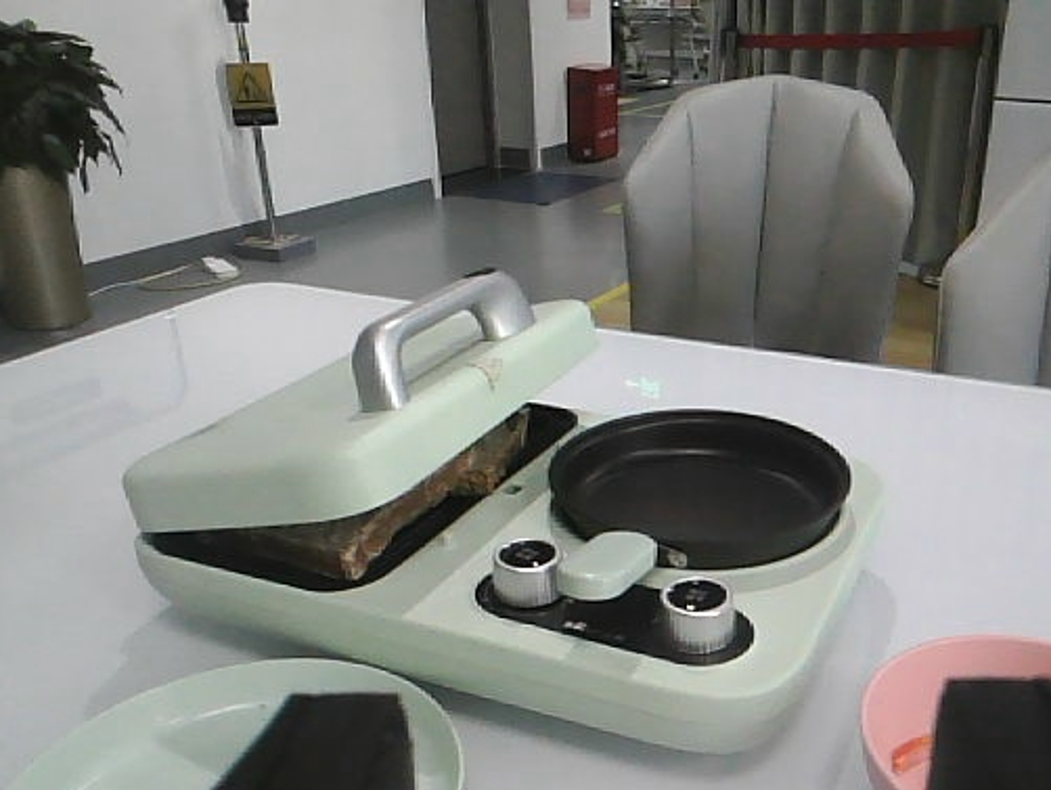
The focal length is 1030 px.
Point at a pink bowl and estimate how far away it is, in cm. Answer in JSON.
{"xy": [901, 696], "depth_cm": 43.5}
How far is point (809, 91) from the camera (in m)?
1.79
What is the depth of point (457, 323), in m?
0.65
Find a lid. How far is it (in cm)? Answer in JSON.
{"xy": [333, 445], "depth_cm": 45.8}
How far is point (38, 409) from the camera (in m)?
0.84
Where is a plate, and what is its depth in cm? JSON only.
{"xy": [120, 780], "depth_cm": 45.0}
